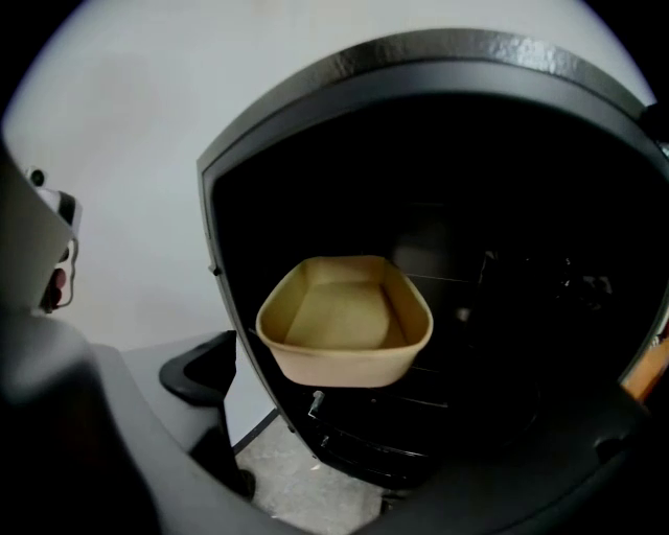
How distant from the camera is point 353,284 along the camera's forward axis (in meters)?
0.21

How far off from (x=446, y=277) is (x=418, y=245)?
95 millimetres

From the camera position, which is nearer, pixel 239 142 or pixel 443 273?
pixel 239 142

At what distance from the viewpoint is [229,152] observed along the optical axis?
0.256 ft

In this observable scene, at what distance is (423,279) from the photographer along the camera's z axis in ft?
1.05

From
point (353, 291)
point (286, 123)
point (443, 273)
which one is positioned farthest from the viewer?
point (443, 273)

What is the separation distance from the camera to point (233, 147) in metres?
0.07

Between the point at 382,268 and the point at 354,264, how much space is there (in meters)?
0.04

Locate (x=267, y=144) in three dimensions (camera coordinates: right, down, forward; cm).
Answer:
(-3.5, -6.1, 6.5)

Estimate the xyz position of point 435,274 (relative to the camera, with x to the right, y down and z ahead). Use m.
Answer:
(0.215, 0.021, 0.306)

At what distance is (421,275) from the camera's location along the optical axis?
1.047 feet

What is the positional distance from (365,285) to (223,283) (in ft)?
0.54

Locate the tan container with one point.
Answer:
(346, 319)

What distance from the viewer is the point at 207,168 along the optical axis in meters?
0.10

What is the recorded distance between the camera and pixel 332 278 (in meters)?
0.21

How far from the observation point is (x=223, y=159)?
0.08m

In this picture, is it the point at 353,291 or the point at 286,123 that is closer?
the point at 286,123

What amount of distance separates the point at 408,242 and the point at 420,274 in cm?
7.5
